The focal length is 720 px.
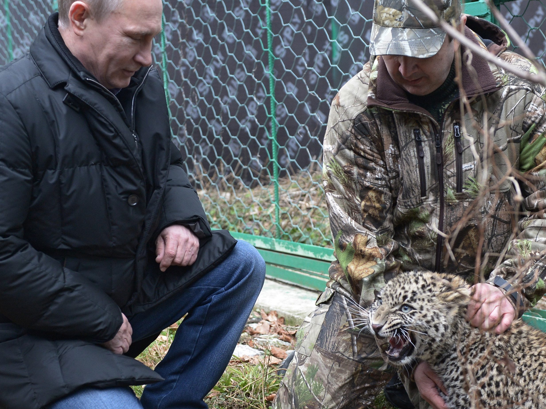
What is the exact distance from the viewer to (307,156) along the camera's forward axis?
768 centimetres

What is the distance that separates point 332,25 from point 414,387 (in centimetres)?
435

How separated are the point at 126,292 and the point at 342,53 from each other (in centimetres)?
477

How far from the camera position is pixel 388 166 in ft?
11.0

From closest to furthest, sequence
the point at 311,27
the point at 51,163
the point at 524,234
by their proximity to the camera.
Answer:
the point at 51,163 < the point at 524,234 < the point at 311,27

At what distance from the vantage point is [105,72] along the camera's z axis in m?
2.81

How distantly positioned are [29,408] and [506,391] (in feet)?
5.89

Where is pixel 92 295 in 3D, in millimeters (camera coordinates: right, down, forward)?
(-659, 333, 2627)

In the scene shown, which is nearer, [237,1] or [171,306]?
[171,306]

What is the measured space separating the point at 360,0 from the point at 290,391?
16.0 ft

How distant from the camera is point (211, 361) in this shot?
309 centimetres

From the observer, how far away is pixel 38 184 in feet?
8.61

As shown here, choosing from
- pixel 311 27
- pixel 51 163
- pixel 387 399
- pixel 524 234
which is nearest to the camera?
pixel 51 163

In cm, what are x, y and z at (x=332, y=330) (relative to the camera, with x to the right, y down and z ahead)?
(28, 60, 336)

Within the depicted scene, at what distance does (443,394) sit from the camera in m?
3.12

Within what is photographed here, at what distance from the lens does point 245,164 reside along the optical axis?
7.72 m

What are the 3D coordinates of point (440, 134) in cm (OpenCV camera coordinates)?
(75, -32, 322)

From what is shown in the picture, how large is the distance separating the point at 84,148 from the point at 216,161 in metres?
4.77

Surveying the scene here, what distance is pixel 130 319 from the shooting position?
9.90 feet

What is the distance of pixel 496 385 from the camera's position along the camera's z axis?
2.82 meters

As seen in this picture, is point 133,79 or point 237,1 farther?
point 237,1

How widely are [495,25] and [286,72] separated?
13.3 ft

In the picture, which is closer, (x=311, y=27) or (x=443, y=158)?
(x=443, y=158)
